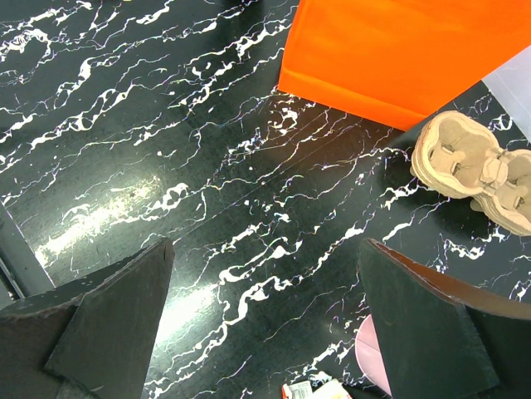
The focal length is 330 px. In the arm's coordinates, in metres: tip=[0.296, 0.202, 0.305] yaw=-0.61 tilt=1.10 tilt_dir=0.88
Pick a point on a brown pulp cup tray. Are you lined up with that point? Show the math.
Brown pulp cup tray: at (460, 160)
Going straight down, the gripper lands at: (235, 265)
Gap right in the image ≈ 0.325 m
Gap up in the image ≈ 0.149 m
Image right, in the arm's axes = (cos(yaw), sin(yaw)) = (cos(-0.61), sin(-0.61)) = (0.820, -0.573)
Image up, in the arm's axes = (-sin(yaw), cos(yaw)) = (0.573, 0.820)
Move = gap right · image right + gap up · image up = 0.325 · (0.820, -0.573) + 0.149 · (0.573, 0.820) = (0.352, -0.064) m
Goal = tip + move = (0.296, 0.202) + (0.352, -0.064) = (0.648, 0.138) m
Distance to move = √(0.352² + (-0.064)²) = 0.358 m
Lined up (within 0.02 m)? 0.358 ≥ 0.02, so no
